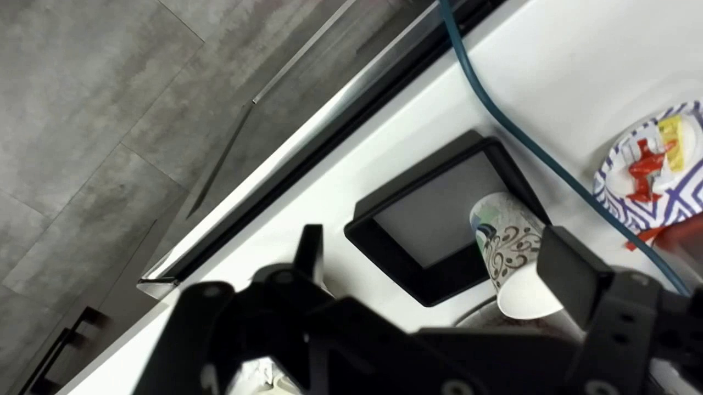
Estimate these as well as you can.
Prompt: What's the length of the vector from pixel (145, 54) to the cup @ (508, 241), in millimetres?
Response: about 1229 millimetres

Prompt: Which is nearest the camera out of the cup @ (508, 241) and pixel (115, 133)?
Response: the cup @ (508, 241)

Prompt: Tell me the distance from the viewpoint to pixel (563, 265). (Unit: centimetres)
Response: about 14.2 centimetres

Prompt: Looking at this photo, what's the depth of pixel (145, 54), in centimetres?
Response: about 121.0 centimetres

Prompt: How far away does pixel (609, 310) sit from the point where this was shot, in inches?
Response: about 3.7 inches

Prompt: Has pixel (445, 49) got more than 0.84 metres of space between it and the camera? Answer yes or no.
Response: no

